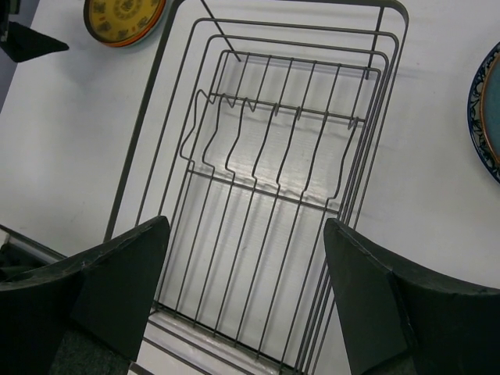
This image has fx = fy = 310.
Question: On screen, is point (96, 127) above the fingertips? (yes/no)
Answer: Yes.

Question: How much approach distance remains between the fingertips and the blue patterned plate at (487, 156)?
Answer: 0.119 m ahead.

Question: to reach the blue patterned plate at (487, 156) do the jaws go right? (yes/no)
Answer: yes

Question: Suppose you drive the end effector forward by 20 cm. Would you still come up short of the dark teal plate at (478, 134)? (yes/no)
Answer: no

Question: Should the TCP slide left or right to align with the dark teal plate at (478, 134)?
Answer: Right, no doubt.

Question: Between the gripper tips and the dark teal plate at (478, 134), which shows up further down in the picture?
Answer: The gripper tips are further down in the picture.

